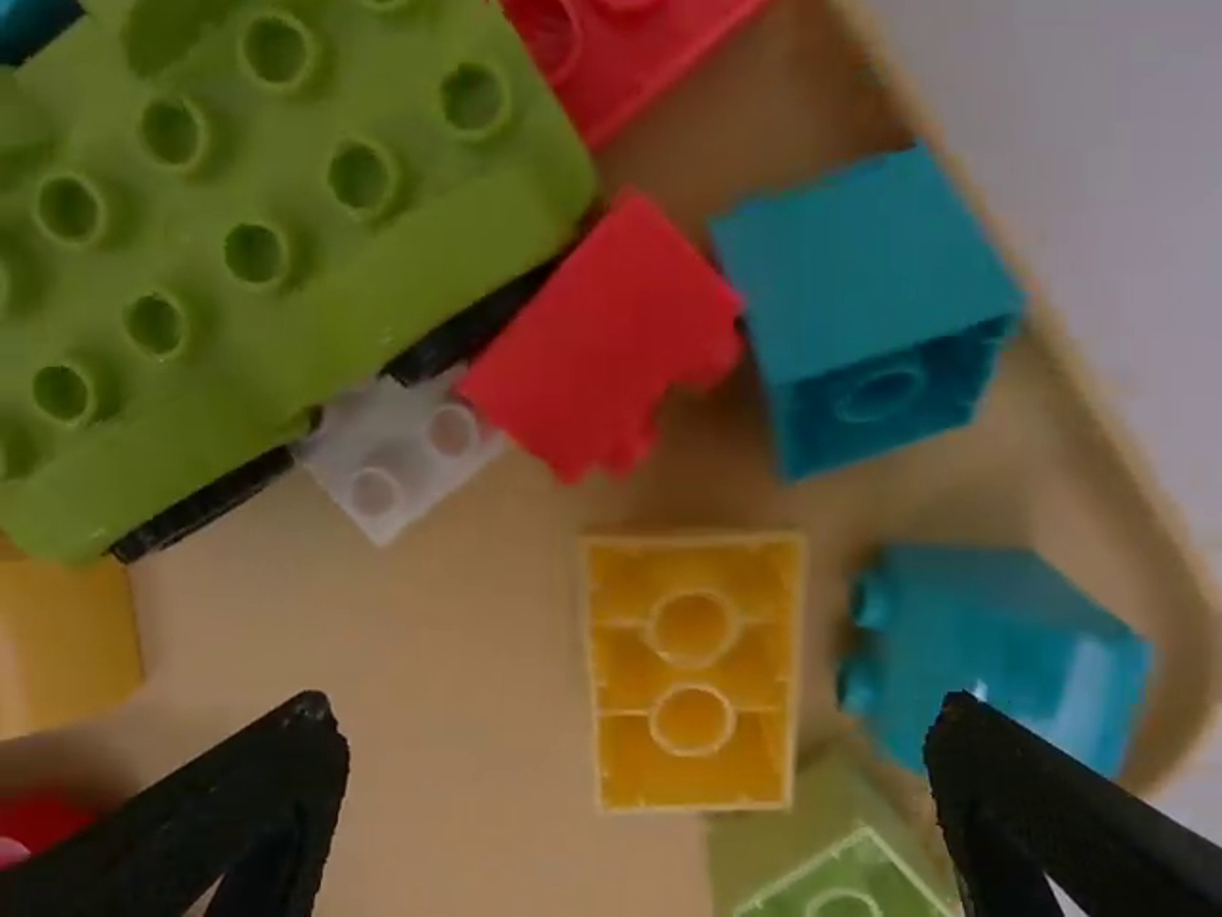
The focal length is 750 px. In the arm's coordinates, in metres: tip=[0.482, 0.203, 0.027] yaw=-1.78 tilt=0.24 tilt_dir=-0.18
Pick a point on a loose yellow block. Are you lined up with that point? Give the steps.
Loose yellow block: pixel (692, 663)
Spot straight below the gripper: (631, 657)
Gap right in the picture ≈ 0.009 m
Gap up in the picture ≈ 0.001 m
Picture right, in the arm's axes = (cos(yaw), sin(yaw)) = (cos(-1.78), sin(-1.78)) = (-0.208, -0.978)
Picture up, in the arm's axes = (-sin(yaw), cos(yaw)) = (0.978, -0.208)
Move = gap right × picture right + gap up × picture up = 0.009 × (-0.208, -0.978) + 0.001 × (0.978, -0.208) = (-0.001, -0.009) m
New position = tip + move = (0.482, 0.203) + (-0.001, -0.009) = (0.481, 0.194) m
Length of the move = √((-0.001)² + (-0.009)²) = 0.009 m
Lined up (within 0.02 m)? 0.009 < 0.02, so yes
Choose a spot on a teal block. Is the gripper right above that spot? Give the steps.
Teal block: pixel (1003, 650)
Spot straight below the gripper: (631, 657)
Gap right in the picture ≈ 0.055 m
Gap up in the picture ≈ 0.005 m
Picture right, in the arm's axes = (cos(yaw), sin(yaw)) = (cos(-1.78), sin(-1.78)) = (-0.208, -0.978)
Picture up, in the arm's axes = (-sin(yaw), cos(yaw)) = (0.978, -0.208)
Move = gap right × picture right + gap up × picture up = 0.055 × (-0.208, -0.978) + 0.005 × (0.978, -0.208) = (-0.007, -0.055) m
New position = tip + move = (0.482, 0.203) + (-0.007, -0.055) = (0.475, 0.148) m
Length of the move = √((-0.007)² + (-0.055)²) = 0.055 m
Lined up (within 0.02 m)? 0.055 ≥ 0.02, so no
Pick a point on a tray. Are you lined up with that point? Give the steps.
Tray: pixel (440, 669)
Spot straight below the gripper: (631, 657)
Gap right in the picture ≈ -0.035 m
Gap up in the picture ≈ -0.013 m
Picture right, in the arm's axes = (cos(yaw), sin(yaw)) = (cos(-1.78), sin(-1.78)) = (-0.208, -0.978)
Picture up, in the arm's axes = (-sin(yaw), cos(yaw)) = (0.978, -0.208)
Move = gap right × picture right + gap up × picture up = -0.035 × (-0.208, -0.978) + (-0.013) × (0.978, -0.208) = (-0.005, 0.037) m
New position = tip + move = (0.482, 0.203) + (-0.005, 0.037) = (0.477, 0.240) m
Length of the move = √((-0.005)² + 0.037²) = 0.037 m
Lined up (within 0.02 m)? 0.037 ≥ 0.02, so no
